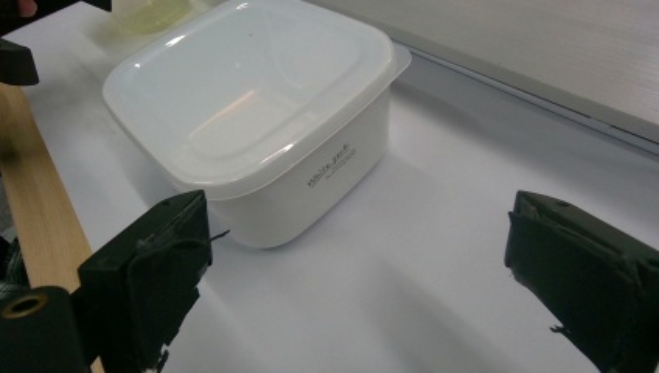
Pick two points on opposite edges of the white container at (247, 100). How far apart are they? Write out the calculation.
Real size ≈ 12.5 cm
Edges: (193, 20), (355, 183)
Apparent size = √((355 − 193)² + (183 − 20)²) = 230 px
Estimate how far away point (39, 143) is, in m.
0.27
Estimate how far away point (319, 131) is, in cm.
13.0
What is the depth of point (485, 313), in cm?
14.0
